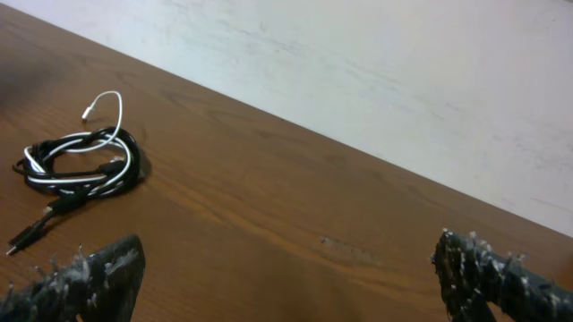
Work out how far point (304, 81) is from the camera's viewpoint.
Roughly 57.2 cm from the viewpoint.
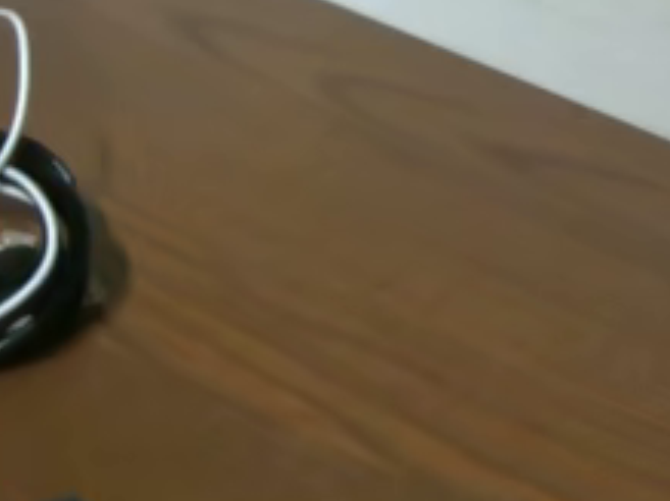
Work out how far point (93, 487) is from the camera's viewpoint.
Roughly 30.9 cm from the viewpoint.
